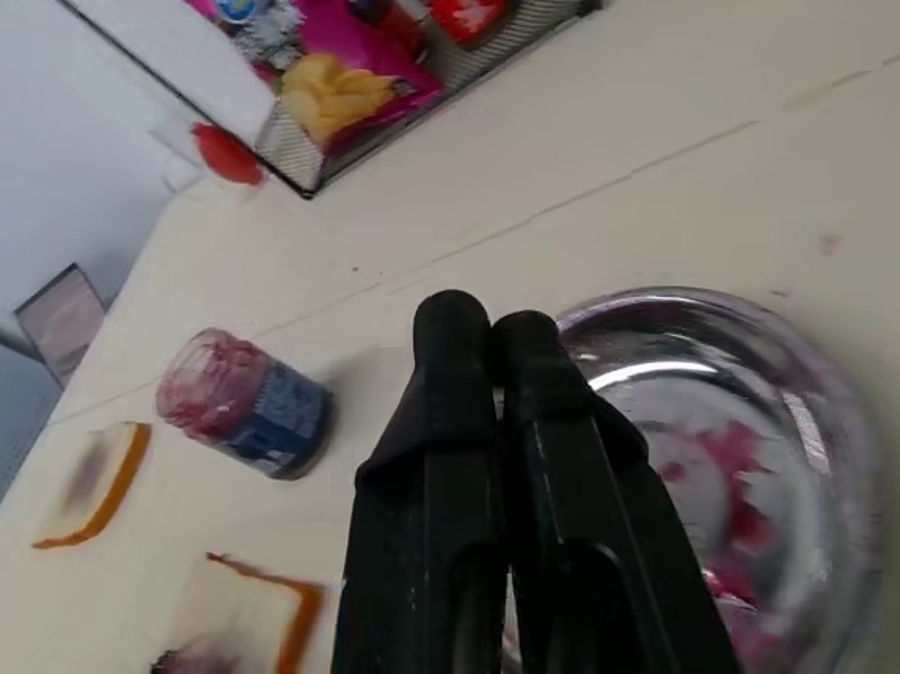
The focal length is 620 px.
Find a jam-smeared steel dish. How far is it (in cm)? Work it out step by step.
Position in the image: (808, 393)
Opposite edges: (666, 287), (861, 639)
Size in the image = √((861 - 666)² + (639 - 287)²) = 402 px
Real size ≈ 11.2 cm
Distance = focal length · real size / size in the image = 620 · 11.2 / 402 = 17.3 cm
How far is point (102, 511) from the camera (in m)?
0.501
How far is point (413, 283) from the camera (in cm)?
38.0
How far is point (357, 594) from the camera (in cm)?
6.1
